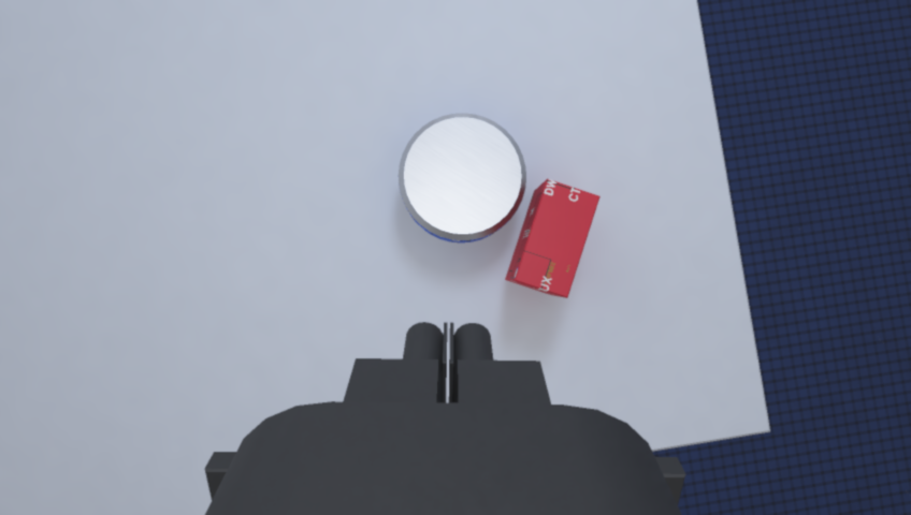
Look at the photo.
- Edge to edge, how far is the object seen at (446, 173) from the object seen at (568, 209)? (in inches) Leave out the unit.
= 0.3
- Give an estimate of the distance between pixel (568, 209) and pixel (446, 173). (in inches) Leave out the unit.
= 3.2
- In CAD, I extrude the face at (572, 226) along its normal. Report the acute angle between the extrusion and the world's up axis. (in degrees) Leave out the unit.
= 0
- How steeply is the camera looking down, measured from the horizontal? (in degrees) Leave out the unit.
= 88
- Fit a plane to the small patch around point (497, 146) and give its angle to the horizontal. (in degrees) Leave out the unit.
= 0
